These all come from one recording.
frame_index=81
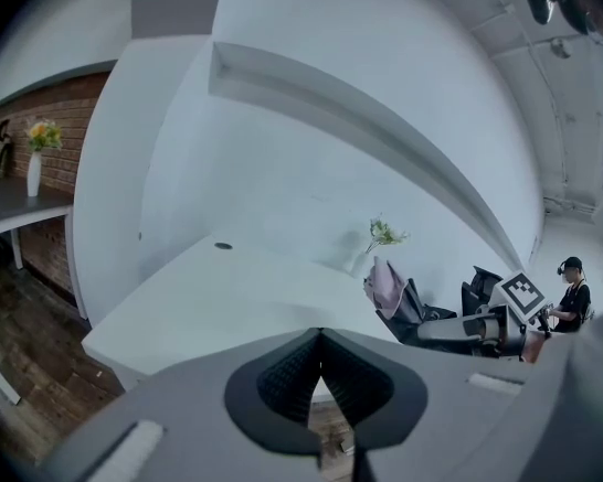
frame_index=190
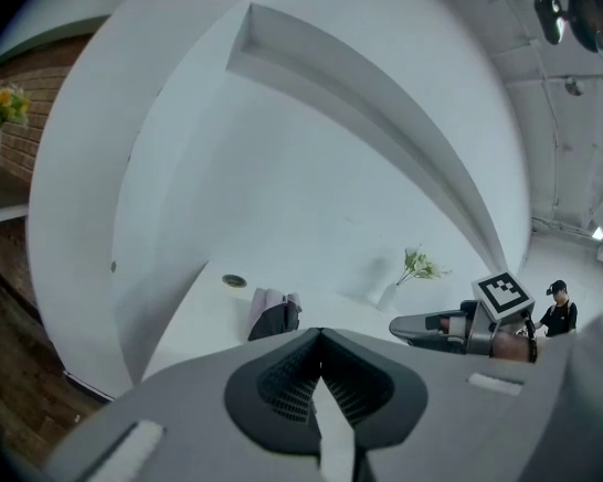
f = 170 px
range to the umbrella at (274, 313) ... 25.9 cm
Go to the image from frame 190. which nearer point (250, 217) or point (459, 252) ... point (250, 217)
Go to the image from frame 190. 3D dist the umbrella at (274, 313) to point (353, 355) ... 21.2 cm
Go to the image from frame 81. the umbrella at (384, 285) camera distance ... 23.3 cm
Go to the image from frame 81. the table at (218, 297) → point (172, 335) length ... 13.0 cm
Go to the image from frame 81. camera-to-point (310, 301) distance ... 42.6 cm
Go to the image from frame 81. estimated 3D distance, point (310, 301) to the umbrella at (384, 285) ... 23.9 cm
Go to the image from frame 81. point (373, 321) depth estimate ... 40.9 cm
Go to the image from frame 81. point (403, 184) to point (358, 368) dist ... 92.0 cm
